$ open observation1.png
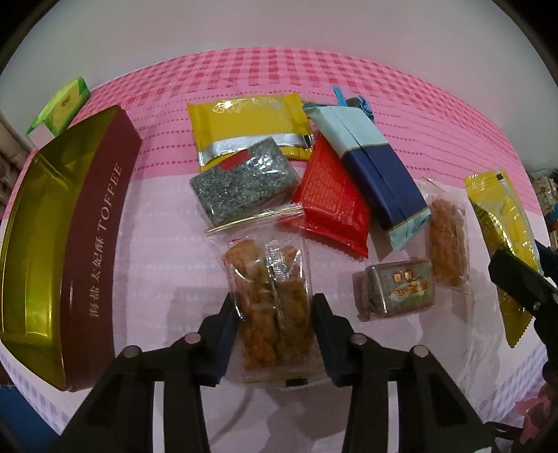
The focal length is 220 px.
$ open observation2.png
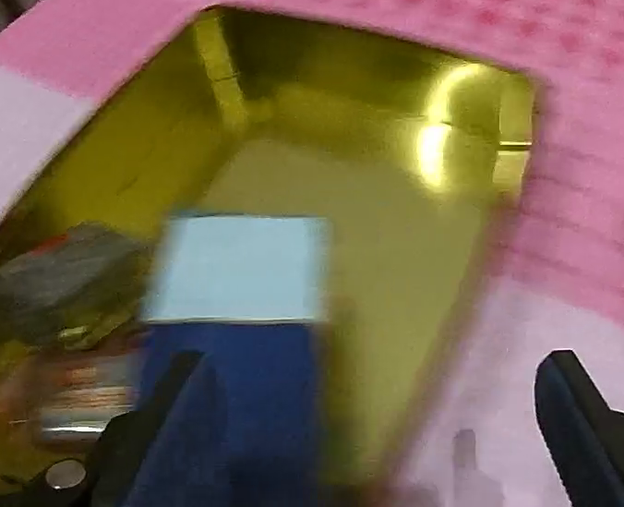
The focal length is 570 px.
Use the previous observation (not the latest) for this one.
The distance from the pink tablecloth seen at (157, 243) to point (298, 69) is 27.0 centimeters.
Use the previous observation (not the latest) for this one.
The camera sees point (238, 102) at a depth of 14.7 centimeters.
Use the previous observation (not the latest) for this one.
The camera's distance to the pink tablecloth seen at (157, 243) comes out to 13.6 centimeters.
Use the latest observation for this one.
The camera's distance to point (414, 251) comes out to 22.4 centimeters.
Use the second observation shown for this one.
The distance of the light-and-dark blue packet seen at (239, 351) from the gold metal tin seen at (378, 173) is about 12.2 centimeters.
